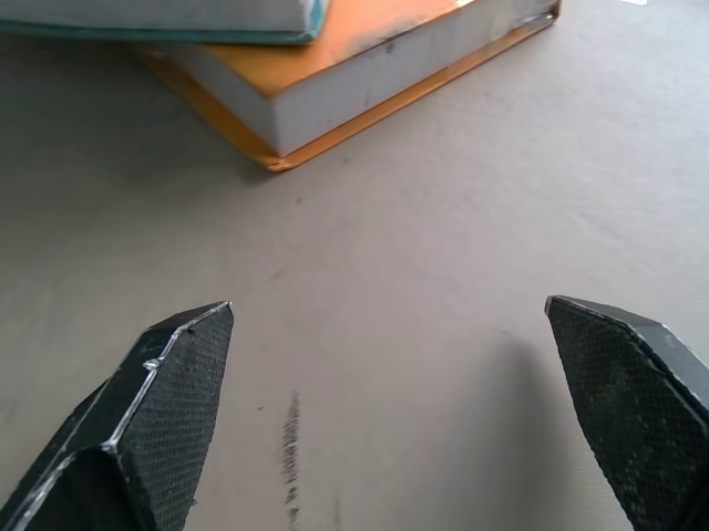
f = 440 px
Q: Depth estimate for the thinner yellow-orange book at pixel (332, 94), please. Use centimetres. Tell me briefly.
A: It's roughly 14.3 cm from the lens.
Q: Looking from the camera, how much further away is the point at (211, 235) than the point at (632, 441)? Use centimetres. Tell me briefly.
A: About 6.2 cm.
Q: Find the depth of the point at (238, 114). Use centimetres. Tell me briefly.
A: Roughly 14.9 cm from the viewpoint.
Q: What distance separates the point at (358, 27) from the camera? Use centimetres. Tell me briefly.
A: Looks like 14.1 cm.
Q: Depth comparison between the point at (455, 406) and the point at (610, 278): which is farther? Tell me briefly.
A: I think the point at (610, 278).
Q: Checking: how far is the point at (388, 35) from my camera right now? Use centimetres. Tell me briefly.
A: It's 14.4 cm away.
